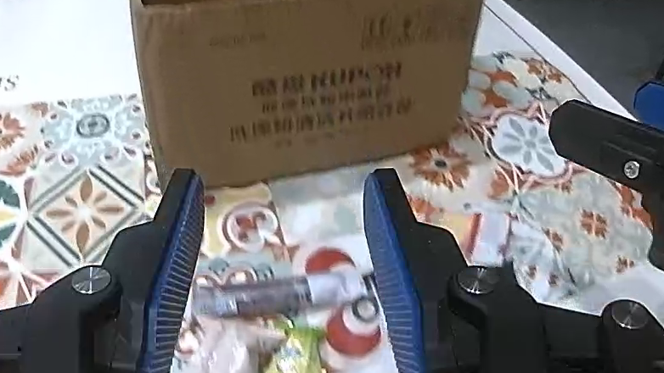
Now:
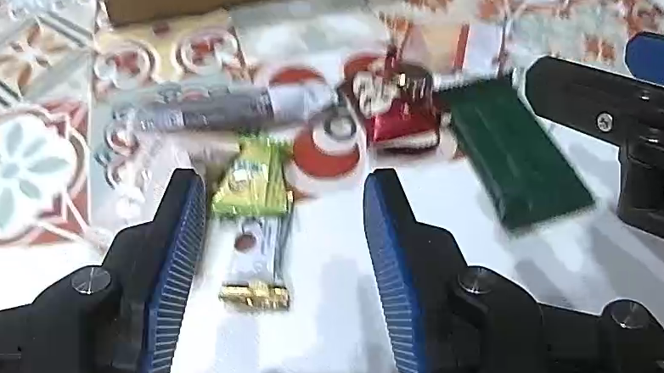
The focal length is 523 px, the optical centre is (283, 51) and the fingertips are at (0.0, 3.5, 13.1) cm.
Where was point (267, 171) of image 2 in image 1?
[307, 355]
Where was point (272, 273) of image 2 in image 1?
out of view
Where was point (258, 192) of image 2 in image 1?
[300, 372]
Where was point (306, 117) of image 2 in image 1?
[339, 302]
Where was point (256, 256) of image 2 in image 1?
out of view
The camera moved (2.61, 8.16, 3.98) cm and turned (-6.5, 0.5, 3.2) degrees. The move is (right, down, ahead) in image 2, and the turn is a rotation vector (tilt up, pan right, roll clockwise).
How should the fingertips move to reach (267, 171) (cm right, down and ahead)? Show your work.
In image 1: (307, 355)
Lens distortion: too large to triangulate
Depth by eye ≈ 22.3 cm
Right of the camera = (x - centre x) × depth / focal length = (267 - 283) × 22.3 / 523 = -0.7 cm
Down from the camera = (y - centre y) × depth / focal length = (171 - 51) × 22.3 / 523 = 5.1 cm
From the fingertips = (right, down, depth) - fingertips = (-0.7, 5.1, 22.3) - (0.0, 3.5, 13.1) = (-0.7, 1.6, 9.2) cm
Between the fingers? no
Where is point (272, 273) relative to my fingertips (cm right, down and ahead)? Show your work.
In image 1: out of view, so can't triangulate
Depth by eye ≈ 19.2 cm
Right of the camera ≈ -0.4 cm
Down from the camera ≈ 8.7 cm
From the fingertips = (right, down, depth) - fingertips = (-0.4, 8.7, 19.2) - (0.0, 3.5, 13.1) = (-0.4, 5.2, 6.1) cm
Between the fingers? no
